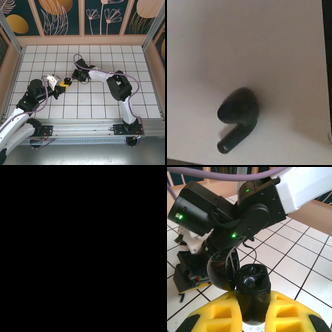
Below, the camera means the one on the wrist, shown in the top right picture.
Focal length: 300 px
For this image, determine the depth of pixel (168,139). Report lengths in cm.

14.5 cm

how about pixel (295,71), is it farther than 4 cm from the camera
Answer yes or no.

yes

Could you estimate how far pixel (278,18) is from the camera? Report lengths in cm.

10.5 cm

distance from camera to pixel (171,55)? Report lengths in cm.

13.3 cm

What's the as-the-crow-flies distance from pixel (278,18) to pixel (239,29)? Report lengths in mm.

16 mm

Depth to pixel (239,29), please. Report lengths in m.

0.113 m

